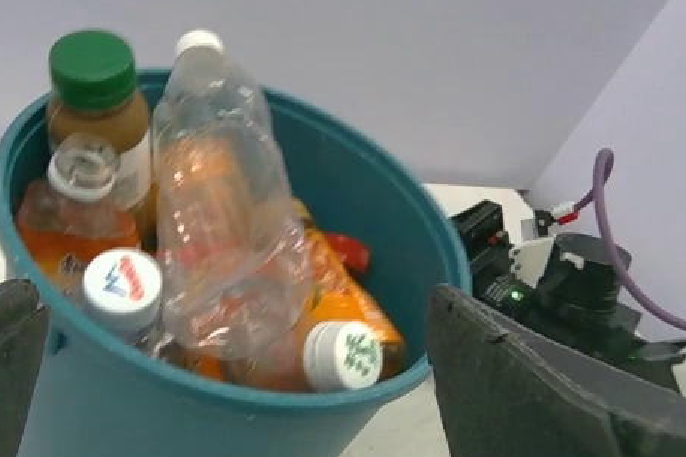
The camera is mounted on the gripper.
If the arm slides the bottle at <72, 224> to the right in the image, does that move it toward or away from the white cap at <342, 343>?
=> toward
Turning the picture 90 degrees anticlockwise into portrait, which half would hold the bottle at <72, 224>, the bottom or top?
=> bottom
